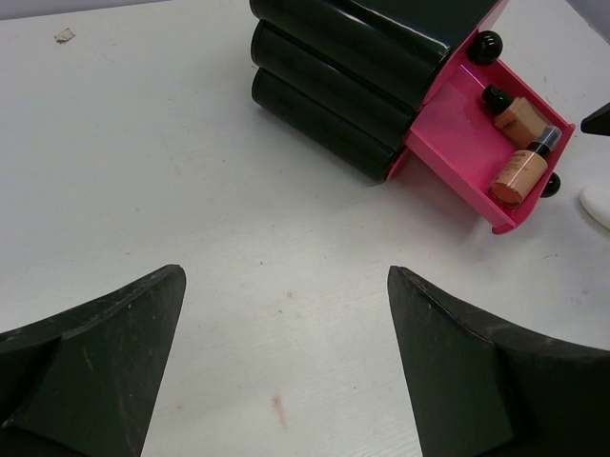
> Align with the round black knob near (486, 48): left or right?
right
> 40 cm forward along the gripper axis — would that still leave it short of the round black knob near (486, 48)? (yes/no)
no
